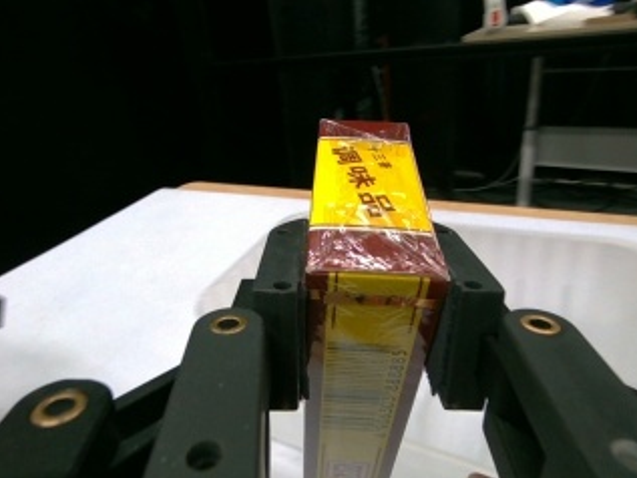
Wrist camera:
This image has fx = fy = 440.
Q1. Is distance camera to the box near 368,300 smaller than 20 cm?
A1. Yes

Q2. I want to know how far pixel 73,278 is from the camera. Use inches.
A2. Pixel 73,278 sits about 19.6 in away.

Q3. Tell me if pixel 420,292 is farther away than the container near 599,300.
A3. No

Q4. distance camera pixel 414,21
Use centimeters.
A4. The depth is 161.8 cm.

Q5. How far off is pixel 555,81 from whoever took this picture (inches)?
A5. It's about 61.7 in away.

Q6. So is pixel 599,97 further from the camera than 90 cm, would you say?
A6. Yes

